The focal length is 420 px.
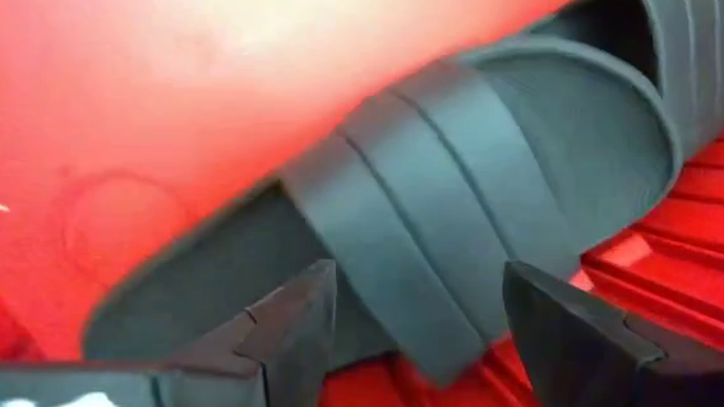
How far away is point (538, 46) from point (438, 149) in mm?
61

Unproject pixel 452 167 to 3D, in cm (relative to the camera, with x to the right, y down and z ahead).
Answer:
(3.1, -1.2, 13.9)

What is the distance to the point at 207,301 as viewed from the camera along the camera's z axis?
0.182 m

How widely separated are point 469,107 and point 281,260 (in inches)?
4.09

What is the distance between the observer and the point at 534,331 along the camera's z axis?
0.280 ft

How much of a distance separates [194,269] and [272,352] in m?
0.131

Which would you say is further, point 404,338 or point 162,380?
point 404,338

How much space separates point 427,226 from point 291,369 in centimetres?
8.2

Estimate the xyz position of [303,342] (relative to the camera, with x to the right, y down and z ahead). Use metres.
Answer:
(-0.011, 0.025, 0.075)

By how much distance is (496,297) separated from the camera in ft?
0.504

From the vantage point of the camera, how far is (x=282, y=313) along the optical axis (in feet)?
0.241

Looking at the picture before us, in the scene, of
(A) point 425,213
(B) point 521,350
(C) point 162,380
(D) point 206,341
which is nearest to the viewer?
(C) point 162,380

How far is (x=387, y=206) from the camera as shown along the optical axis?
0.453 feet

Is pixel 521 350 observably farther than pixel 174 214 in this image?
No

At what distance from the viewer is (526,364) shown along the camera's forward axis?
90 mm

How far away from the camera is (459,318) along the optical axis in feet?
0.502

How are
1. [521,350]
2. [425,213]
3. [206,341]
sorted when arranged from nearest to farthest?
[206,341]
[521,350]
[425,213]

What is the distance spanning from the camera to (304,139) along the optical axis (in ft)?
0.613

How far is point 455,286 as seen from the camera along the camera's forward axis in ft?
0.490

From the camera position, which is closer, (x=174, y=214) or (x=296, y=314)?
(x=296, y=314)

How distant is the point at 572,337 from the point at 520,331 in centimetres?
2.1

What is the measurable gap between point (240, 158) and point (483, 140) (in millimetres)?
104

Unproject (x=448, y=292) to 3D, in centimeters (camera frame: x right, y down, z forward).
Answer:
(3.2, 3.3, 15.0)
